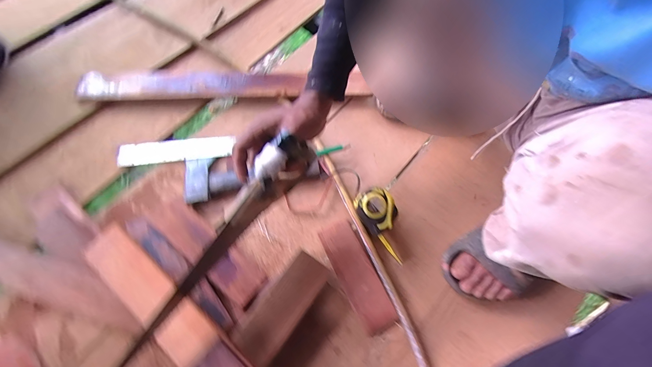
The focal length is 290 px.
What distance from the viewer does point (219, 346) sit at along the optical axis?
0.40m

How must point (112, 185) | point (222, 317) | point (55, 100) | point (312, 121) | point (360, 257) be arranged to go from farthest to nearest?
point (55, 100) → point (112, 185) → point (360, 257) → point (222, 317) → point (312, 121)

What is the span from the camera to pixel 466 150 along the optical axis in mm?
617

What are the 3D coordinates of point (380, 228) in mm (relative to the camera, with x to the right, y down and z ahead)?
(97, 80, 505)

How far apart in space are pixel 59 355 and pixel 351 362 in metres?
0.48

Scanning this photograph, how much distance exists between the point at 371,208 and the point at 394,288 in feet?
0.47

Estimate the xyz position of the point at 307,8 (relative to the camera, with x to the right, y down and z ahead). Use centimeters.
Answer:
(-5.2, -48.4, 78.9)

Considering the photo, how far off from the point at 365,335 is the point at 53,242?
554mm

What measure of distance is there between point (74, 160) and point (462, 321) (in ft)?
2.66

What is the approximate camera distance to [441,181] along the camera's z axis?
59.5cm

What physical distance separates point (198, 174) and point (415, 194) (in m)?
0.44

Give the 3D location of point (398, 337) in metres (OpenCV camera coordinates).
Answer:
(0.121, 0.257, 0.477)

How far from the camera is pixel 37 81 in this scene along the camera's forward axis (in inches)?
29.78

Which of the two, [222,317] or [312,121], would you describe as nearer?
[312,121]

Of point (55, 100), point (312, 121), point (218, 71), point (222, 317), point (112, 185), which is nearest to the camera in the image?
point (312, 121)

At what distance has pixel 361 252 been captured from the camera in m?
0.53

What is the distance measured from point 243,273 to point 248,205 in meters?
0.19

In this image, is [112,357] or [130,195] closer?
[112,357]

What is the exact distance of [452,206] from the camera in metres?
0.57

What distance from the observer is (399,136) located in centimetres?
62.3

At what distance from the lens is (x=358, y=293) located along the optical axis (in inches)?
19.73

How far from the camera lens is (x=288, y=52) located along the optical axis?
69.7 cm

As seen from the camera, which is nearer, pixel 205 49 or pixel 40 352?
pixel 40 352
